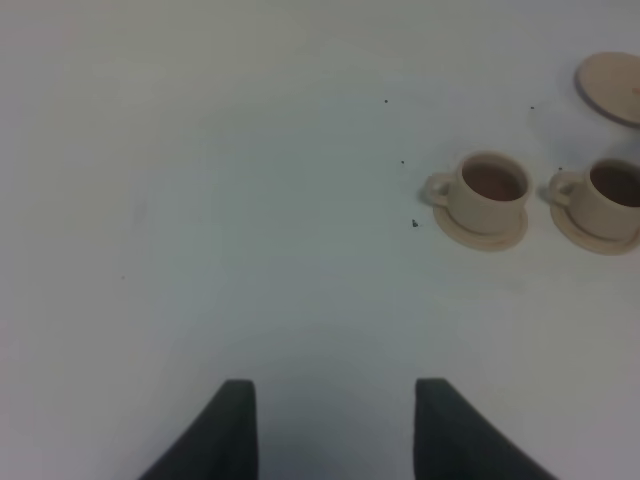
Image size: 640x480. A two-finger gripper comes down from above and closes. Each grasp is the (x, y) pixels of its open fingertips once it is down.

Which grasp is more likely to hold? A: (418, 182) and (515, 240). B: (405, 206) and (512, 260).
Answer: A

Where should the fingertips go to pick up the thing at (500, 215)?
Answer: [[420, 182], [526, 223]]

